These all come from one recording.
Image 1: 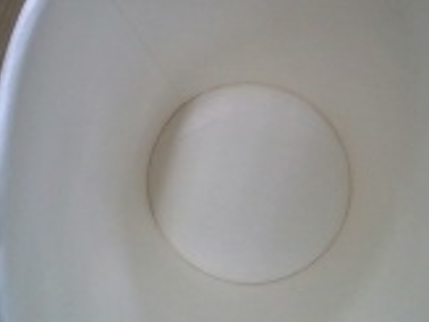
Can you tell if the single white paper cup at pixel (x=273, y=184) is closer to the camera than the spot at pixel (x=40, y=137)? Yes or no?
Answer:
no
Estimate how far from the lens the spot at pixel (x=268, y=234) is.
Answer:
approximately 128 mm
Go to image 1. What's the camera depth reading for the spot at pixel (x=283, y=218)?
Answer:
approximately 127 mm
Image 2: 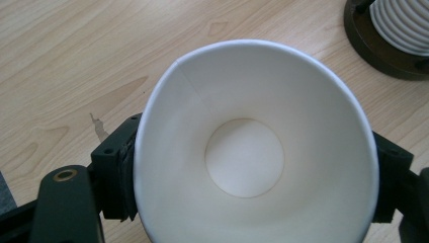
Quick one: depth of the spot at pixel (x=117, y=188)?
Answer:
approximately 67 mm
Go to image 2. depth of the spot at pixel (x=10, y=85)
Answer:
approximately 176 mm
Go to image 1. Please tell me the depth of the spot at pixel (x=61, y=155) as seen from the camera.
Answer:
approximately 87 mm
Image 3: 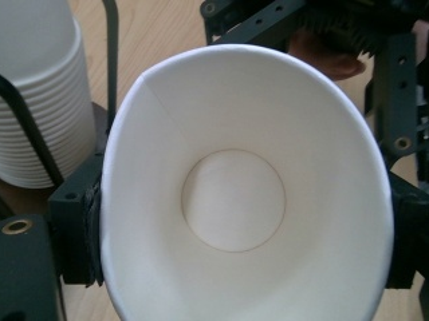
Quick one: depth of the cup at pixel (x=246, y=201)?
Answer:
approximately 124 mm
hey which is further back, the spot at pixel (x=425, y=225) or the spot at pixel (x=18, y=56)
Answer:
the spot at pixel (x=18, y=56)
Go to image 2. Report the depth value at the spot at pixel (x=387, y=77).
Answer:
approximately 182 mm
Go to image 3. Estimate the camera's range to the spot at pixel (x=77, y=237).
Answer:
approximately 66 mm
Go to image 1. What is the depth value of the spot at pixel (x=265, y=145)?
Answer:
approximately 128 mm
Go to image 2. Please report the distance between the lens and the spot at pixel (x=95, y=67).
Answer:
approximately 181 mm
